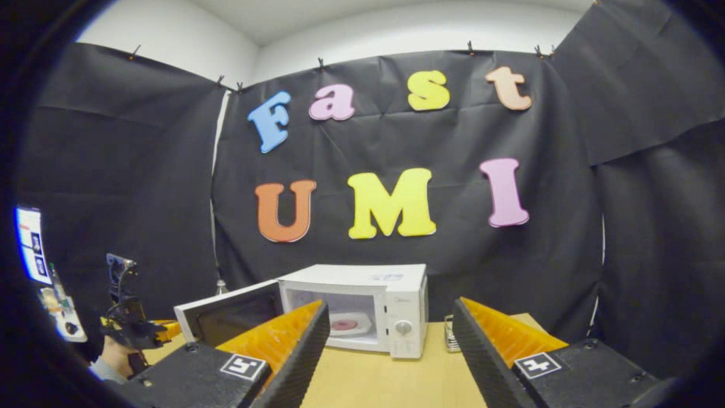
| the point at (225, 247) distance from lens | 105.5 centimetres |
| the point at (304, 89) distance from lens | 114.7 centimetres |
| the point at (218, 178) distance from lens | 114.7 centimetres |
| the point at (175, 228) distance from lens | 99.3 centimetres |
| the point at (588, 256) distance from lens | 68.3 centimetres |
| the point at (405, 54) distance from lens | 105.5 centimetres |
